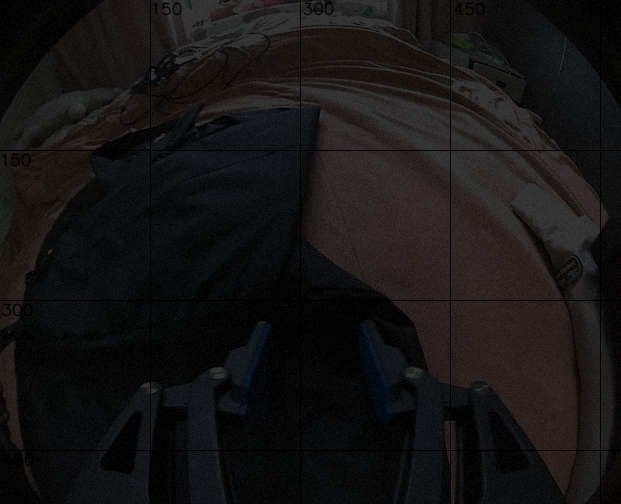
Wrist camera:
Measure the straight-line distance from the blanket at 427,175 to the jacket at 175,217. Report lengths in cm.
20.3 cm
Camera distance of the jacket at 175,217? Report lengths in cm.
15.6 cm
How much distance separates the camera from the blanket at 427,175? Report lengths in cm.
17.2 cm
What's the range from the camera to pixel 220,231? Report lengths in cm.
13.7 cm
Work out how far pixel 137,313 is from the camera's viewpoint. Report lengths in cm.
12.1 cm
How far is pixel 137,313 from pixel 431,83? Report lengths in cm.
44.8 cm
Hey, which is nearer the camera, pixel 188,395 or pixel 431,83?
Pixel 188,395
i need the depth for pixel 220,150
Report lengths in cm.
19.3 cm
